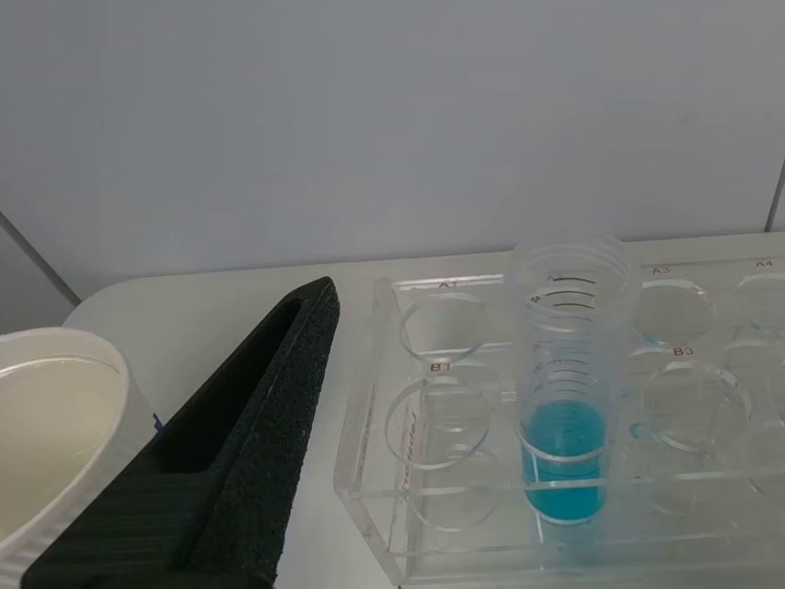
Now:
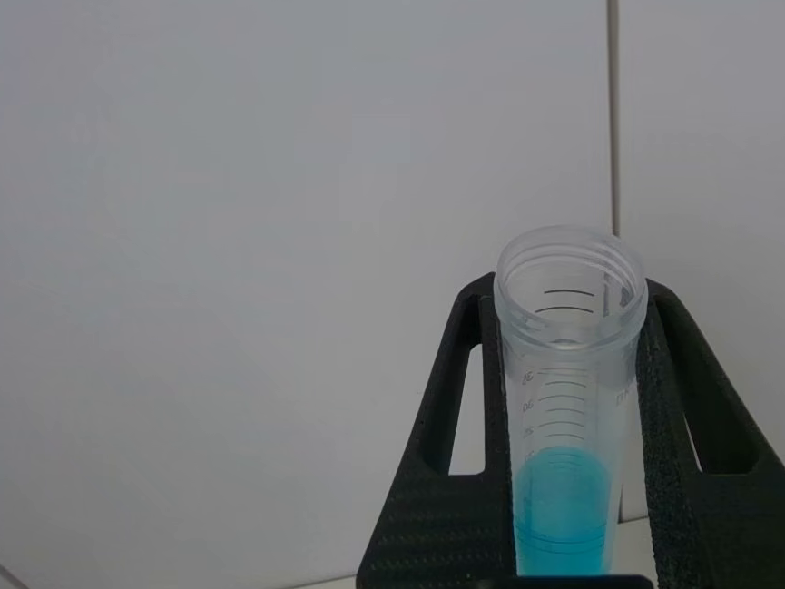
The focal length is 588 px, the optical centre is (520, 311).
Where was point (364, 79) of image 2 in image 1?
out of view
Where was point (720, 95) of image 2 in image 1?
out of view
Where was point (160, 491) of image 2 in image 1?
[126, 48]
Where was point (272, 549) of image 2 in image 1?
[287, 193]
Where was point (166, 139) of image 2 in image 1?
out of view
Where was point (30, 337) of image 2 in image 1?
out of view
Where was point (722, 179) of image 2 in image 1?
out of view
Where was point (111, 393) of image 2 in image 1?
out of view
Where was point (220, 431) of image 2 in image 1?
out of view
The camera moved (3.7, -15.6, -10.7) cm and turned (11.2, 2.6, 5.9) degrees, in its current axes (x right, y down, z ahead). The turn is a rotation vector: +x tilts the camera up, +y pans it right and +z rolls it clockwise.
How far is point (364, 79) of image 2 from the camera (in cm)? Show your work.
Match in image 1: out of view, so can't triangulate
Estimated depth ~ 23.7 cm
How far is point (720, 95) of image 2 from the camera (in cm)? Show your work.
Match in image 1: out of view, so can't triangulate
Estimated depth ~ 26.6 cm
